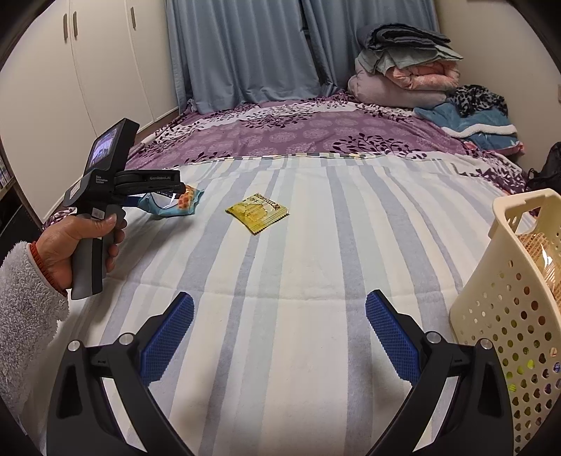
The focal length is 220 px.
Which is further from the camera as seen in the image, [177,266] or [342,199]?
[342,199]

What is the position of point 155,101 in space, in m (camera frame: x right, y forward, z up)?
(-0.759, 0.982, 0.793)

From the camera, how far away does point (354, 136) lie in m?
0.661

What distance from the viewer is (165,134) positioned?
3.349ft

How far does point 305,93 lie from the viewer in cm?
114.0

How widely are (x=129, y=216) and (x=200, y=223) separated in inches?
7.65

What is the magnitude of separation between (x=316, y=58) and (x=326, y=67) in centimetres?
8.7

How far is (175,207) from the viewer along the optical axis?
0.313 m

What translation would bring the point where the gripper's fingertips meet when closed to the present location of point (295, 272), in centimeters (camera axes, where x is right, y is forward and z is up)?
(1.3, 6.9, -0.1)

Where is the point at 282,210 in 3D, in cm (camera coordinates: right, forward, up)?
(0.3, 26.7, 2.6)

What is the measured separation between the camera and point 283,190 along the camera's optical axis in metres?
0.325

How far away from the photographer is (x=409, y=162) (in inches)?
19.39

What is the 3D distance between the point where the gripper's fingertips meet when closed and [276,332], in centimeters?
5.0

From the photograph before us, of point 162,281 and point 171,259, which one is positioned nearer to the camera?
point 162,281

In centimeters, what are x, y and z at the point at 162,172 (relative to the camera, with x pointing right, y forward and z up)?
(-14.2, 22.8, 7.2)

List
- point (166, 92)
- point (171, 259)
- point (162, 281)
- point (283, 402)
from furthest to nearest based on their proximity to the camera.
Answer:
point (166, 92) > point (171, 259) > point (162, 281) > point (283, 402)

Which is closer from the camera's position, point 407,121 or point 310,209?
point 310,209

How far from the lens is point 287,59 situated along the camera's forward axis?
101.8 cm

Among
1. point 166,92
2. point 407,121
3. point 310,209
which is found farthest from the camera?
point 166,92

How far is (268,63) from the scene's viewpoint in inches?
41.44

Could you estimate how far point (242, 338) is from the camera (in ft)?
0.509

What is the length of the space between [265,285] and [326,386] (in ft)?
0.339

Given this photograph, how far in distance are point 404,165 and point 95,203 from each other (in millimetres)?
624

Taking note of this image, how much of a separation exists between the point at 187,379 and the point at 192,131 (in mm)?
1115

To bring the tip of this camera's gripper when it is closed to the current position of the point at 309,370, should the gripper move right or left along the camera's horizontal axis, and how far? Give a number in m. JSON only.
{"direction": "right", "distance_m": 0.020}

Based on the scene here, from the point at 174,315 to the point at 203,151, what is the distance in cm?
75.0

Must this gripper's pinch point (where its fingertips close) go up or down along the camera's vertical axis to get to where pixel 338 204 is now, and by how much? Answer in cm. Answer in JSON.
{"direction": "up", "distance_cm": 7.1}
